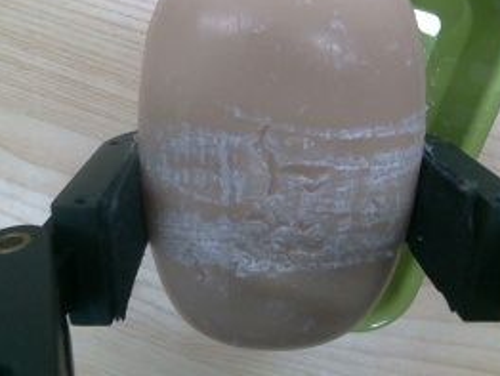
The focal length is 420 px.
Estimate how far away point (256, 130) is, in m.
0.070
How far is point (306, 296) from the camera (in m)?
0.079
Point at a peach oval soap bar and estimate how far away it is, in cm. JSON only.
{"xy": [281, 107], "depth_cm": 6.9}
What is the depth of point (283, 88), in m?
0.068
